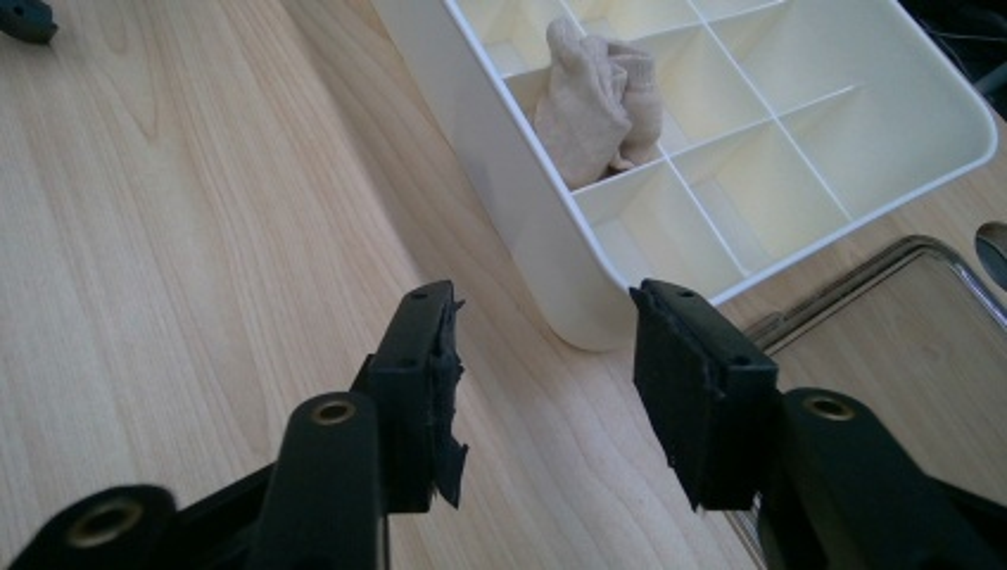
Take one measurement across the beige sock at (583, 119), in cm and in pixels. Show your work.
True span ≈ 5.2 cm
Edges: (583, 39), (583, 184)
Apparent span = 184 - 39 = 145 px
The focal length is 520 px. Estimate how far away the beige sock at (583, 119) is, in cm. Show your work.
Depth = focal length * true span / apparent span = 520 * 5.2 / 145 = 18.6 cm
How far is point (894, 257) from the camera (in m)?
0.27
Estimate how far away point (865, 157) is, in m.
0.26
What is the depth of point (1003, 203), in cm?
31.1
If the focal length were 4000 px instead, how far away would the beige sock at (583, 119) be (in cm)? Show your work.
Depth = focal length * true span / apparent span = 4000 * 5.2 / 145 = 143.4 cm
